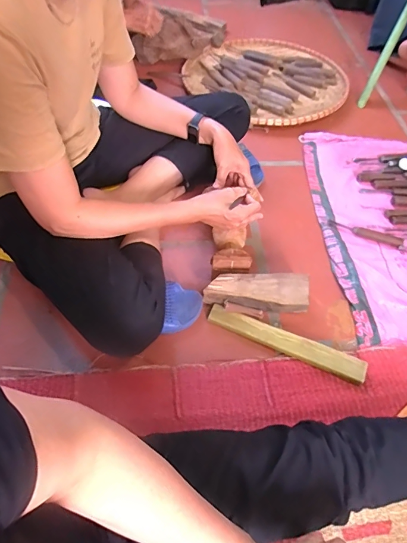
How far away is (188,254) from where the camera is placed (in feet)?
2.70

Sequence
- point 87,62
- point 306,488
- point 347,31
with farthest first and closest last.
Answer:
point 347,31 > point 87,62 > point 306,488

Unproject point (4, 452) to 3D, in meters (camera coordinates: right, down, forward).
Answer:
(-0.103, 0.094, 0.202)

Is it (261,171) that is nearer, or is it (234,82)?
(261,171)

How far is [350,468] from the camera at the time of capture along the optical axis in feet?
1.59

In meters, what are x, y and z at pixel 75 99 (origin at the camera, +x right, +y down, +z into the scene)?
(-0.219, -0.295, 0.665)

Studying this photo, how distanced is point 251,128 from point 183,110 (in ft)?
1.05

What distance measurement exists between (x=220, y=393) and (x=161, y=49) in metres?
1.06

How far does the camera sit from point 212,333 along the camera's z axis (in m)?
0.72

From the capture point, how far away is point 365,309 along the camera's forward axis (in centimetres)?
73.7

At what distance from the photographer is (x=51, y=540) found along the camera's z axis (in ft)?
0.90

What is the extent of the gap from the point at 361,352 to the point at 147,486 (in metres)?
0.50

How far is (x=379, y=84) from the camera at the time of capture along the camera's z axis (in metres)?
1.21

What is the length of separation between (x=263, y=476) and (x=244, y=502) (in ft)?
0.12

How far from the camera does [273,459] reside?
47.0 cm

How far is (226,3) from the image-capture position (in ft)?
5.01

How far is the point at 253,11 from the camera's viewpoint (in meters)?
1.50

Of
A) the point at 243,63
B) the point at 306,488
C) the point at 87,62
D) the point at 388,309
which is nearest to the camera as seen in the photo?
the point at 306,488

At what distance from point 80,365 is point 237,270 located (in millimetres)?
327

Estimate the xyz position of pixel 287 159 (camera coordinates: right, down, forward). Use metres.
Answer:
(0.214, -0.288, 0.997)

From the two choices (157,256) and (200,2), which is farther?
(200,2)

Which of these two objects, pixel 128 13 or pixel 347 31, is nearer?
pixel 128 13

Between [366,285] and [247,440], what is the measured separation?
0.42 m
